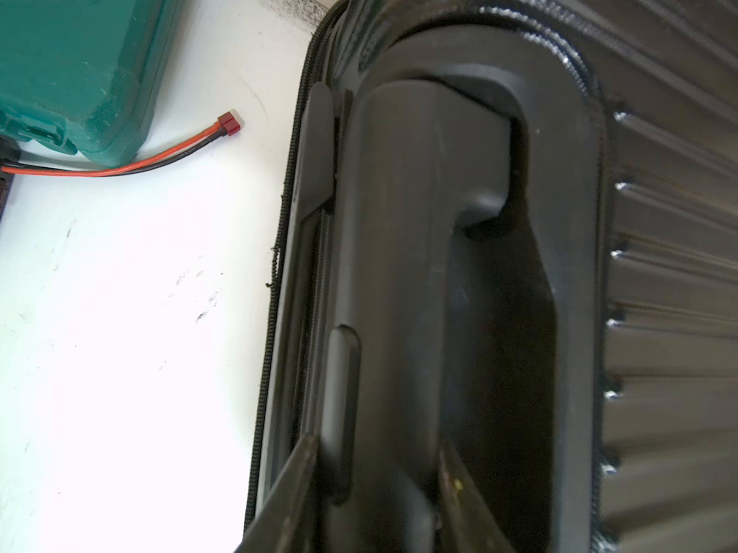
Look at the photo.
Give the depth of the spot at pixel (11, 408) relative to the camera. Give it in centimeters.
About 20.0 centimeters from the camera.
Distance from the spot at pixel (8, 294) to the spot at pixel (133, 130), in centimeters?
That's roughly 12.6 centimeters.
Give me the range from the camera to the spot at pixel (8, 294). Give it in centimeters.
It's roughly 20.0 centimeters from the lens.
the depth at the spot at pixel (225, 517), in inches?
That's 9.5 inches.
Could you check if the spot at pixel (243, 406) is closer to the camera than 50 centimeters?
Yes
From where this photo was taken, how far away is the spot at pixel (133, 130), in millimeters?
About 202 millimeters from the camera.
